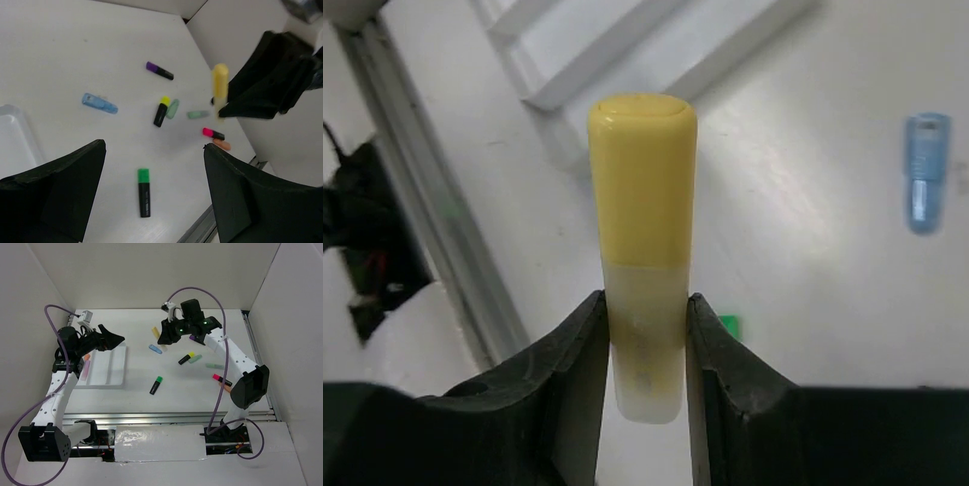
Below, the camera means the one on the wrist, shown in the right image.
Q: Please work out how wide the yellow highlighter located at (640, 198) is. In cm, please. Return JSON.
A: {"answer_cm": 2.2}
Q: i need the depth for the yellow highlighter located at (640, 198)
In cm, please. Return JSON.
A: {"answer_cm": 10.7}
